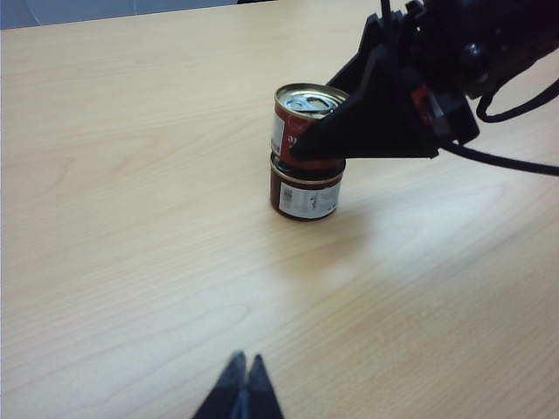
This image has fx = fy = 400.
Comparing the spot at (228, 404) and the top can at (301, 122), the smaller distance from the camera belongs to the spot at (228, 404).
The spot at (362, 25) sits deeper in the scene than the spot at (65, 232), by 39.1 cm.
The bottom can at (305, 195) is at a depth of 27.5 cm.
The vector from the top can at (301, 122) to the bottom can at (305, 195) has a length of 5.4 cm.
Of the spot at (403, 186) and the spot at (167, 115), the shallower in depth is the spot at (403, 186).
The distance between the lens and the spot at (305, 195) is 27.5 cm.
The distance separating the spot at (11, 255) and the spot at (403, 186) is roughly 29.0 cm.
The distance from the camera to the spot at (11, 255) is 25.8 cm.
